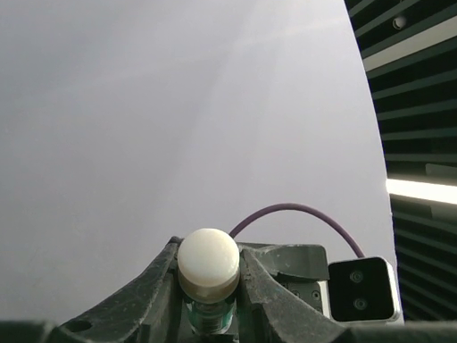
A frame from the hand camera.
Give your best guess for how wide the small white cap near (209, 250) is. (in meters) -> 0.017 meters
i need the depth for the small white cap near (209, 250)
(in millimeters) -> 110 millimeters
